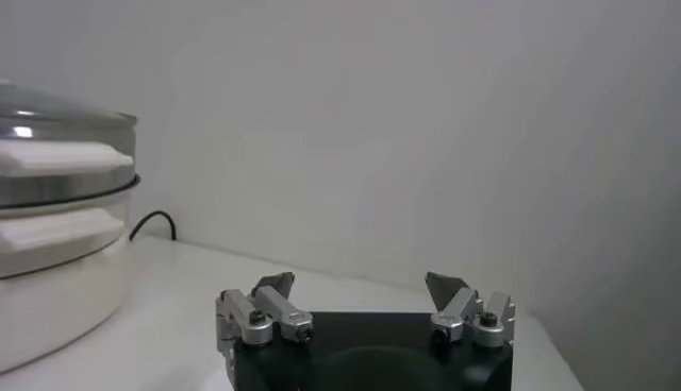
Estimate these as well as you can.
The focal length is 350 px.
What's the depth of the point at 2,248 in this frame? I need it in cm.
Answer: 24.8cm
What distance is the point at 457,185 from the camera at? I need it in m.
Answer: 0.519m
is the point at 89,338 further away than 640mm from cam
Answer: no
